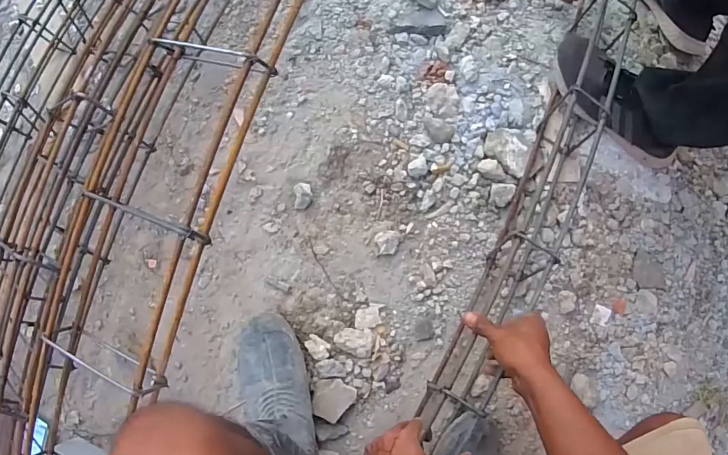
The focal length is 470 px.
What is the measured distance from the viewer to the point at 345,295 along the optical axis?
2.240 ft

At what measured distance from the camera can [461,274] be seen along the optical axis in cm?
68.3

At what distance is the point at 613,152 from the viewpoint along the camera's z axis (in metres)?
0.688

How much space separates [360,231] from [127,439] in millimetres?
490

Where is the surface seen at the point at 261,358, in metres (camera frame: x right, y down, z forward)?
(-0.137, 0.176, 0.610)

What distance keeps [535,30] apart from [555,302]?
452 millimetres

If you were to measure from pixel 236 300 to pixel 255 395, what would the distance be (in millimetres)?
154

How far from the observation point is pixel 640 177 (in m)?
0.686

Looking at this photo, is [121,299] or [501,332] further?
[121,299]

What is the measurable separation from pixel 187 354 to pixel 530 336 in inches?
19.72

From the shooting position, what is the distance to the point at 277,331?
0.612 meters

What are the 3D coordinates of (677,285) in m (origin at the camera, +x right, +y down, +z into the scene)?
(0.519, 0.088, 0.650)

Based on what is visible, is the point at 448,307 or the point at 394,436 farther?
the point at 448,307

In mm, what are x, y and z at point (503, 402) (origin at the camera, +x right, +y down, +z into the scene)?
(211, 257, 650)

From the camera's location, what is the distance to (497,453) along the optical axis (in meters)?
0.632

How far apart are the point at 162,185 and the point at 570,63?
25.90 inches

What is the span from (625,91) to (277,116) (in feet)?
1.764

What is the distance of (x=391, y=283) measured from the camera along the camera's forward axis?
68.6cm

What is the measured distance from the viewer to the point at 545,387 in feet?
1.361

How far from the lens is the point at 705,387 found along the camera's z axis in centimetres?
60.8
